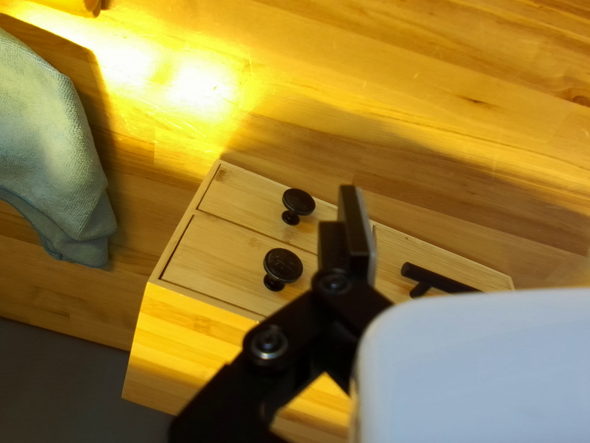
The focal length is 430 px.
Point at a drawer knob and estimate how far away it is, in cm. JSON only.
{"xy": [298, 202], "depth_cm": 37.3}
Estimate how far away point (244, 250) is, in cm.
34.5
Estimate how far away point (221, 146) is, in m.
0.41
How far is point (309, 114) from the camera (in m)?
0.38
